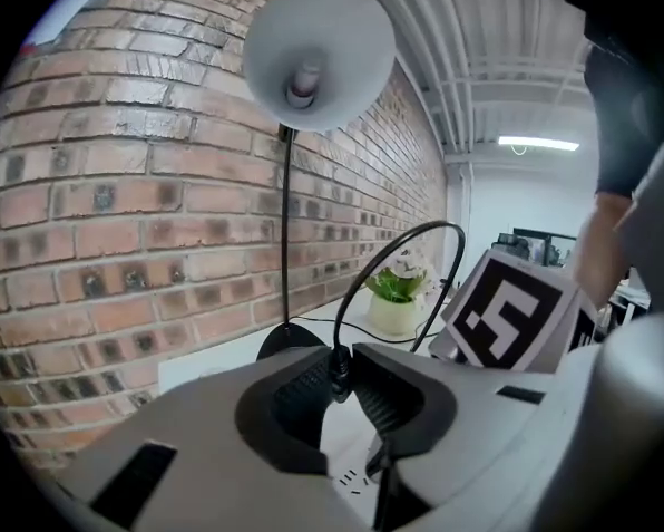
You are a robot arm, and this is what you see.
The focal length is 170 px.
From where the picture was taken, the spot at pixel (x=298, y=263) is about 0.426 metres away.
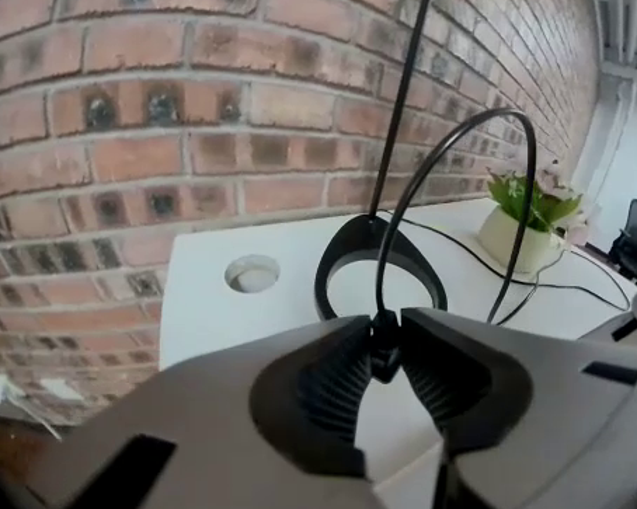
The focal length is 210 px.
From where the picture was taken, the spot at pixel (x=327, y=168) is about 0.293 metres away.
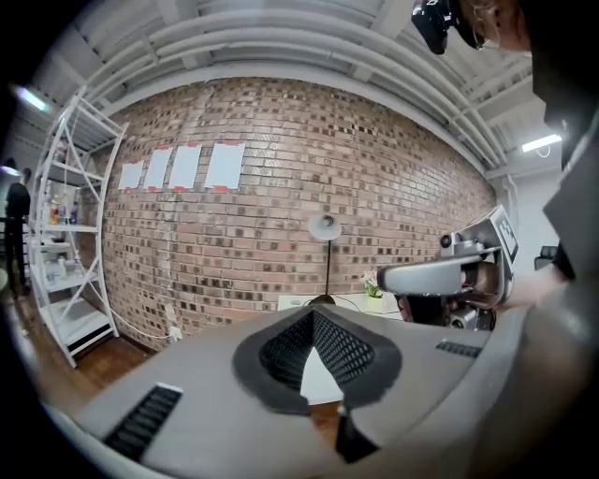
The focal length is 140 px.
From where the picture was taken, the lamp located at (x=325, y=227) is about 0.631 metres away.
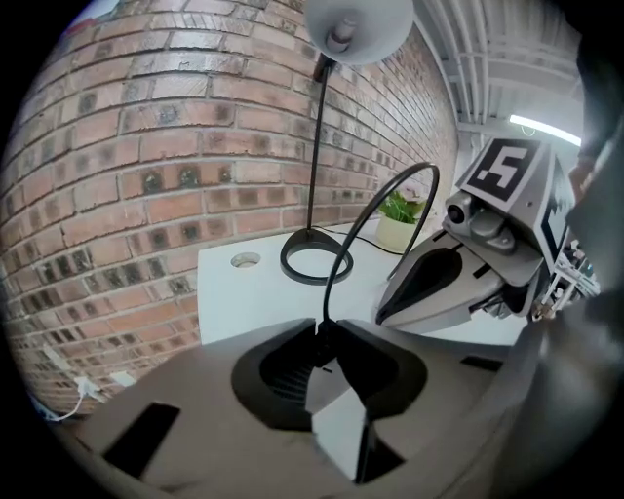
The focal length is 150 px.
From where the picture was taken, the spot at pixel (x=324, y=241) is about 0.344 metres away.
